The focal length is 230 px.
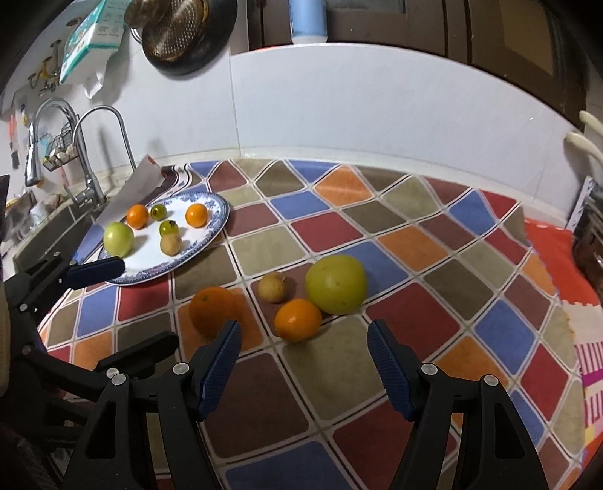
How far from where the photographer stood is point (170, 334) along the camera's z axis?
0.111 metres

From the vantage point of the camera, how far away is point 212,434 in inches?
4.59

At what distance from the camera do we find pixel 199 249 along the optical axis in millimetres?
241

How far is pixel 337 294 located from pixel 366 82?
1.036 feet

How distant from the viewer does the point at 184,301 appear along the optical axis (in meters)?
0.204

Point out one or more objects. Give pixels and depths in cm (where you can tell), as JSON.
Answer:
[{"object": "small orange", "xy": [298, 319], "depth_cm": 15.9}, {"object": "big yellow-green fruit", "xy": [335, 285], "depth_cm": 16.6}, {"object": "green apple", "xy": [118, 238], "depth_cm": 23.0}, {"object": "small tan fruit", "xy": [272, 287], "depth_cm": 19.1}, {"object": "sink", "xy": [42, 234]}, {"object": "cloth", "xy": [415, 245], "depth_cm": 25.7}]

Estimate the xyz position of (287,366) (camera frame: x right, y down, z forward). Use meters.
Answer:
(-0.013, 0.079, 0.158)

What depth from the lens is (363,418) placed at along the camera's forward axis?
12.6cm

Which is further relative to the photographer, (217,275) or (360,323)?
(217,275)

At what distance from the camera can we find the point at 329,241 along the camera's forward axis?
0.266 metres

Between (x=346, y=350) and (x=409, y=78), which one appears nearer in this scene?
(x=346, y=350)

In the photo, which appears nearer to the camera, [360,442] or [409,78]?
[360,442]

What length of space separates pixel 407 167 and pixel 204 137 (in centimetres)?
38.6

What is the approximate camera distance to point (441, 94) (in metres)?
0.239

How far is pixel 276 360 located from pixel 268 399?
0.105 feet

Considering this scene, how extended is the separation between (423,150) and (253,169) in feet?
0.963

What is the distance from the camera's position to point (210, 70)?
0.290m

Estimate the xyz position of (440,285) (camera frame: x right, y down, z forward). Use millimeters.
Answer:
(139, 27, 208)
